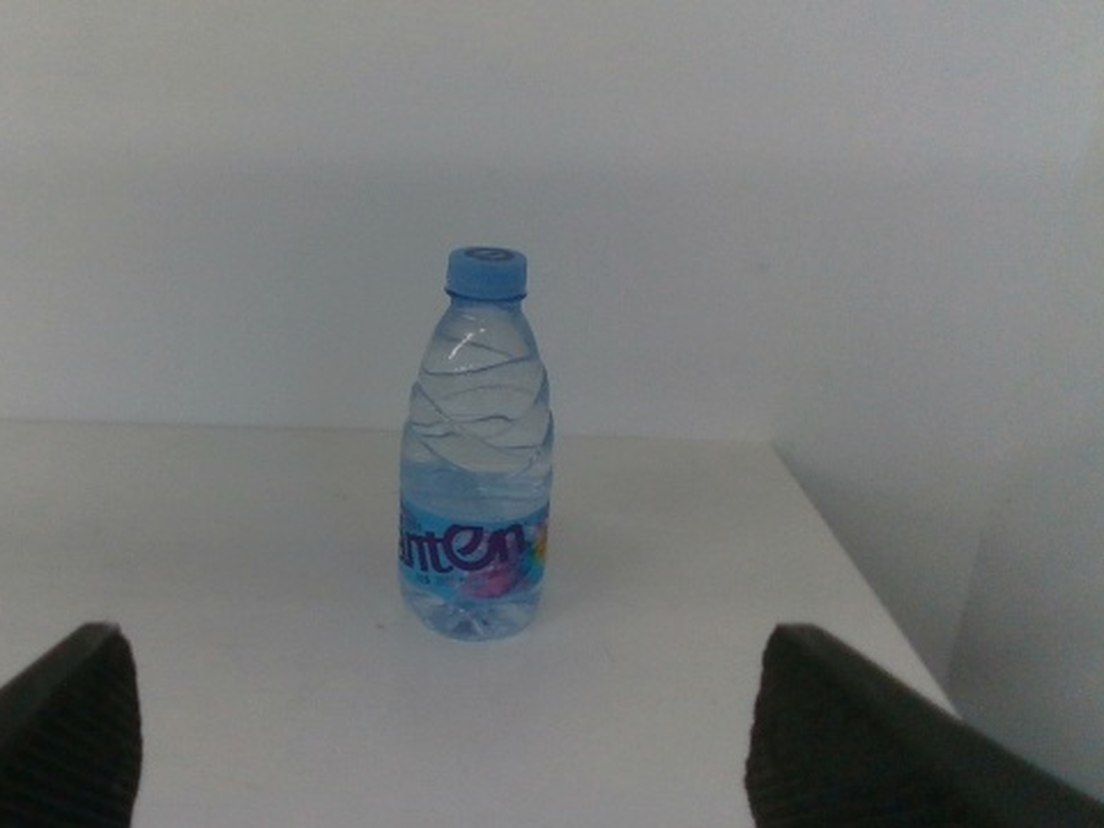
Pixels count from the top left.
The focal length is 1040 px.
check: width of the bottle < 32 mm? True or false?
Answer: False.
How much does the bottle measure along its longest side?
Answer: 170 mm.
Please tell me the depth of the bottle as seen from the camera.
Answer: It's 433 mm away.
